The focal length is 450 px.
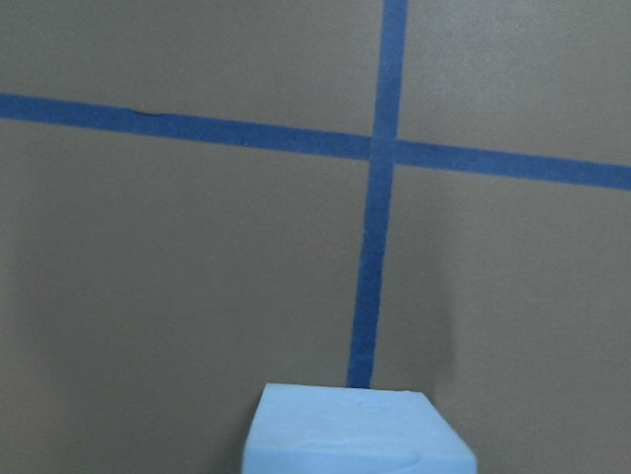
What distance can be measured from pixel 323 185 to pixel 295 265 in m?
0.034

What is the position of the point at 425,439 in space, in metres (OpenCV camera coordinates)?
(0.031, 0.058, 0.130)

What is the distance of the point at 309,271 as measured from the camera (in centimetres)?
18.1

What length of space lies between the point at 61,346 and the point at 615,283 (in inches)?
8.77

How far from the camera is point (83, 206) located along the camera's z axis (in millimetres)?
180

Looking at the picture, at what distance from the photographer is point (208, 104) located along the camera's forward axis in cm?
18.3

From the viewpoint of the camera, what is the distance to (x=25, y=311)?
0.178m

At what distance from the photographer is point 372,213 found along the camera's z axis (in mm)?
183

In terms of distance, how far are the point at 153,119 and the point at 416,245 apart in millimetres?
117

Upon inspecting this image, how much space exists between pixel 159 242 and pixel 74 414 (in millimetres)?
74

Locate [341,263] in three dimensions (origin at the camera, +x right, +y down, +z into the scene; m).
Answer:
(0.010, 0.011, 0.182)

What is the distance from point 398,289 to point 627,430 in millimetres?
108

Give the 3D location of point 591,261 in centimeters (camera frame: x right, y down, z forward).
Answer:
(11.2, 1.1, 18.4)

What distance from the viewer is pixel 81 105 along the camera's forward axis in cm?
18.2

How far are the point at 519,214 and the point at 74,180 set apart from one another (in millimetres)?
179

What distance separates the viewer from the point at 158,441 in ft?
0.582

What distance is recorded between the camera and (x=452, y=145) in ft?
0.606

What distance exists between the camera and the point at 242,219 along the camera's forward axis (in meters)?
0.181
